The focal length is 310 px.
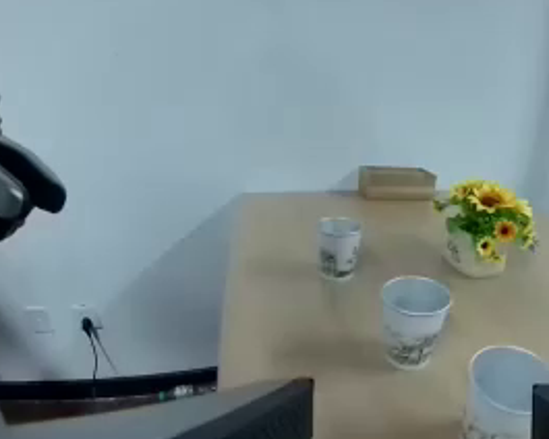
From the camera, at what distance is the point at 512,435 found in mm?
159

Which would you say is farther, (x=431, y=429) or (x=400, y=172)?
(x=400, y=172)

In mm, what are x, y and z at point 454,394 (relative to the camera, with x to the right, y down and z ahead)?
(168, 184, 255)

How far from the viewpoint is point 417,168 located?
976 mm

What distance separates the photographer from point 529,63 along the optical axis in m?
0.85

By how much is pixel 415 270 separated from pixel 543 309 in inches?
9.10

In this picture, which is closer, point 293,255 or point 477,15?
point 293,255

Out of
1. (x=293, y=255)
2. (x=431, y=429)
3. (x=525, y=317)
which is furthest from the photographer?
(x=293, y=255)

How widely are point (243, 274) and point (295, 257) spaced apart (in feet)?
0.33

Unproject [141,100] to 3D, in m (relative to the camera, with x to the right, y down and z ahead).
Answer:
(-0.383, -0.321, 0.911)

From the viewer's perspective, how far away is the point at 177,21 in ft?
2.77

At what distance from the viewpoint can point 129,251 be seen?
105.5 centimetres

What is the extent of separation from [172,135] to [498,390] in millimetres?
965

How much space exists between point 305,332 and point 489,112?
1058mm

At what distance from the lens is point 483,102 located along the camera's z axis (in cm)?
91.6

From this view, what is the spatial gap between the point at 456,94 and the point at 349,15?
0.45 m

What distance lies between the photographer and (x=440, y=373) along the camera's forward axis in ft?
0.94

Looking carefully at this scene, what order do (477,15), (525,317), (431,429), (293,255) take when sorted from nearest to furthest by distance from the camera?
1. (431,429)
2. (525,317)
3. (293,255)
4. (477,15)

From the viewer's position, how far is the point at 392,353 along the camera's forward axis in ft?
1.02

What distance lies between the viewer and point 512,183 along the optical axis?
1.03 metres

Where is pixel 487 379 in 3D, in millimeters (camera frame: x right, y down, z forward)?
(172, 145, 207)

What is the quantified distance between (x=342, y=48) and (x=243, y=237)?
62.0cm

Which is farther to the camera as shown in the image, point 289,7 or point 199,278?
point 199,278
